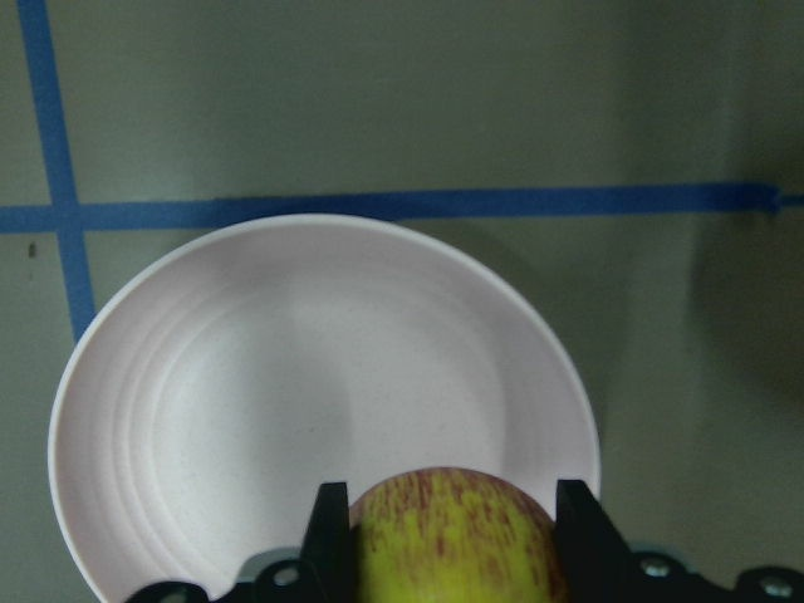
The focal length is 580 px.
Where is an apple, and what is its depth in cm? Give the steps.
Location: (445, 534)
Opposite edges: (354, 535), (552, 535)
Size in the image = 552 − 354 = 198 px
Actual size ≈ 4.6 cm
Distance from the camera = focal length × actual size ÷ size in the image = 580 × 4.6 ÷ 198 = 13.5 cm
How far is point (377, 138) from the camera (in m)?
0.205
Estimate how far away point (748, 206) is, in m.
0.208
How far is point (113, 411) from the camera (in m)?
0.219
